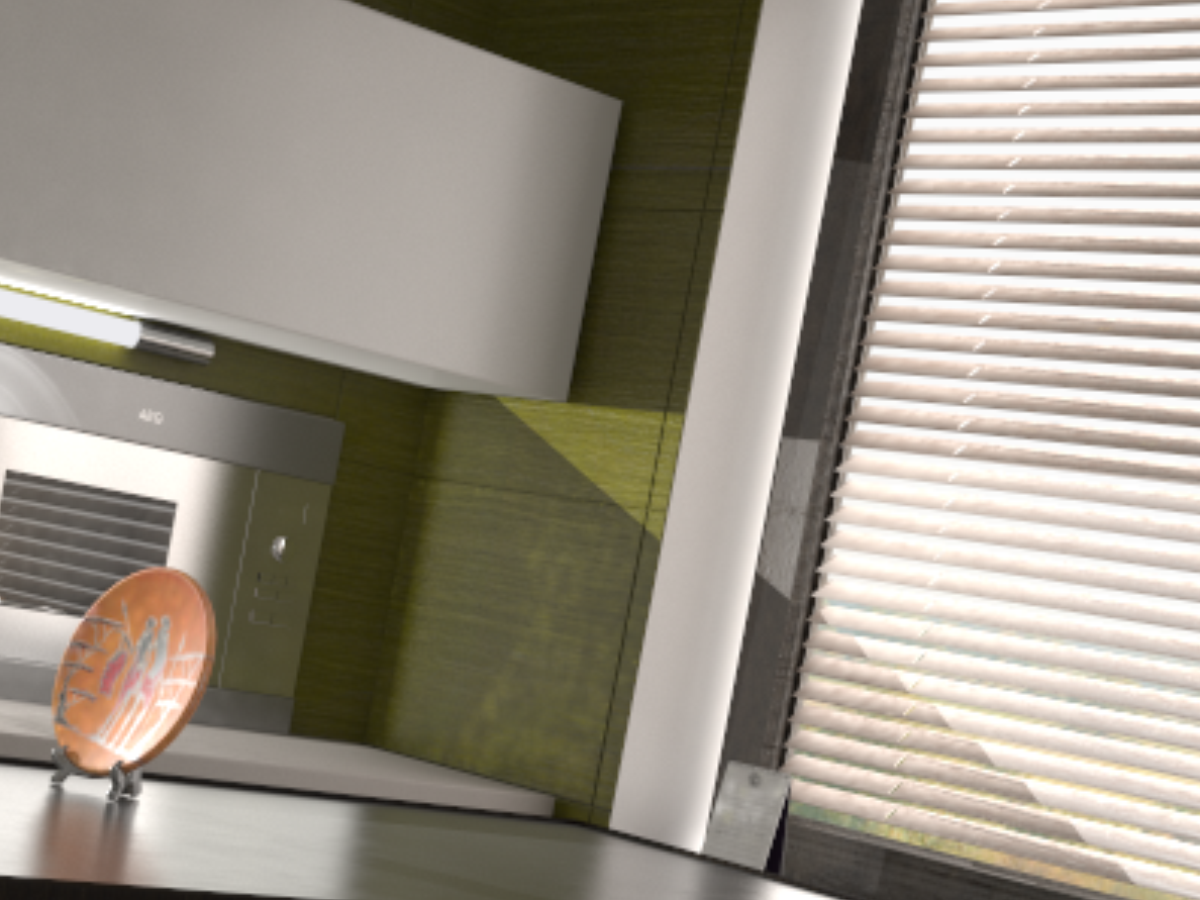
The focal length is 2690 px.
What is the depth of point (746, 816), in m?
3.474
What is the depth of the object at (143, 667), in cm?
221.8
